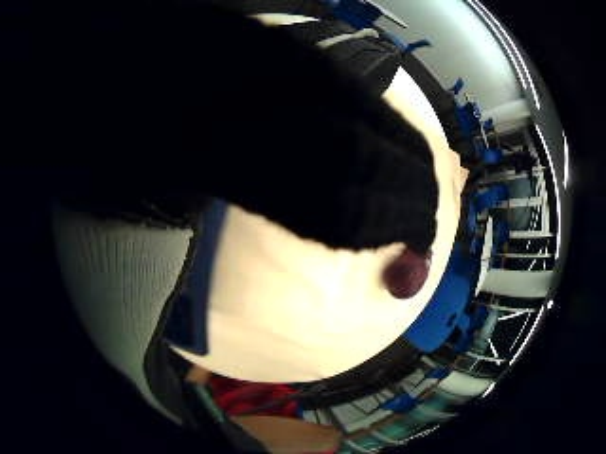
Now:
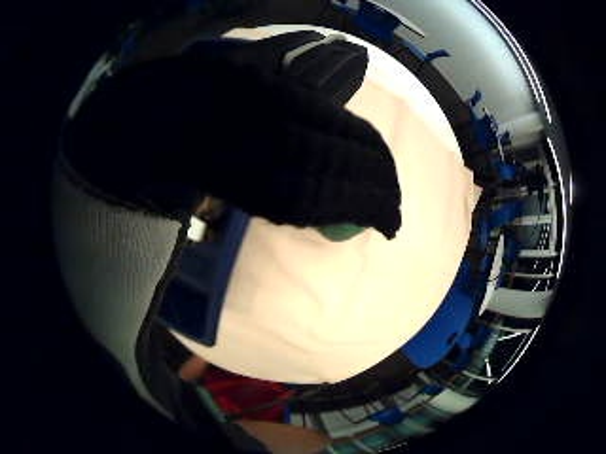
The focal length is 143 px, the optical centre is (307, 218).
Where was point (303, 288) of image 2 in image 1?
[295, 282]
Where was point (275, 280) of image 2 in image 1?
[264, 276]
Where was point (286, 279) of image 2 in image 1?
[276, 273]
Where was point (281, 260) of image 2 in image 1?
[269, 253]
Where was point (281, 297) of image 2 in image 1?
[272, 294]
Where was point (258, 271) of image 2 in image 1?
[245, 268]
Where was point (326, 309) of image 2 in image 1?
[321, 301]
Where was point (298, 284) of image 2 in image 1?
[289, 278]
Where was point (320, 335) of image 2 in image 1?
[318, 330]
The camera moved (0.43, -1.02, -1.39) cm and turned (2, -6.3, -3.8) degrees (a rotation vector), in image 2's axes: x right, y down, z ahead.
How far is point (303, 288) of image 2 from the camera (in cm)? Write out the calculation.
Match in image 1: (295, 282)
Lens distortion: small
With the camera's turn undone = (295, 282) rotated by (-2, 6.3, 3.8) degrees = (306, 287)
Shift in x = 306 − 303 = 3 px, too small to triangulate
Depth by eye ≈ 23.2 cm
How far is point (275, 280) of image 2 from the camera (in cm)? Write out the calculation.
Match in image 1: (264, 276)
Lens distortion: small
With the camera's turn undone = (264, 276) rotated by (-2, 6.3, 3.8) degrees = (276, 278)
Shift in y = 278 − 280 = -2 px, too small to triangulate
Depth by eye ≈ 22.1 cm
